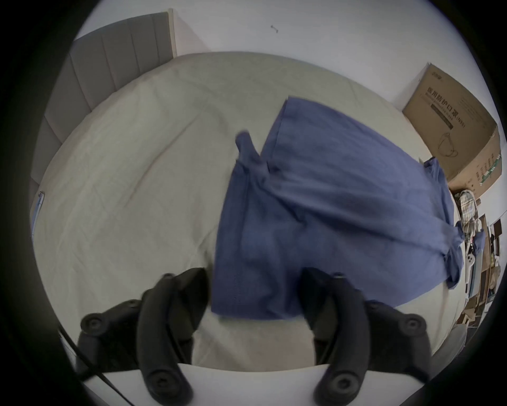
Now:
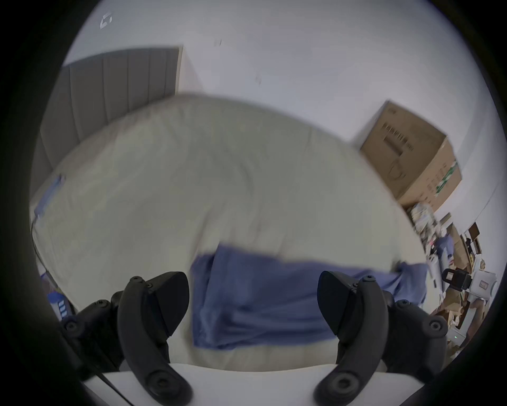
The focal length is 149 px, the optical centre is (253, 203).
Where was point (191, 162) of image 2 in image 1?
[174, 135]
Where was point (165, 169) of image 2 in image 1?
[132, 156]
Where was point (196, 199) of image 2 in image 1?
[174, 213]
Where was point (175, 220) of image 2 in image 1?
[140, 263]
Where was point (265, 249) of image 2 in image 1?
hidden
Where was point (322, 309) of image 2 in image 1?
on the gripper
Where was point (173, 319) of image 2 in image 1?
on the gripper
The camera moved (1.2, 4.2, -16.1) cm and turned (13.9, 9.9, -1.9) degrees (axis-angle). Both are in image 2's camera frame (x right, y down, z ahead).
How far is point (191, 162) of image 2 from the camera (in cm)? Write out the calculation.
In image 1: (174, 135)
Lens distortion: too large to triangulate
Depth by eye ~ 32.9 cm
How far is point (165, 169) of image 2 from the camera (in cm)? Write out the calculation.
In image 1: (132, 156)
Lens distortion: too large to triangulate
Depth by eye ~ 29.4 cm
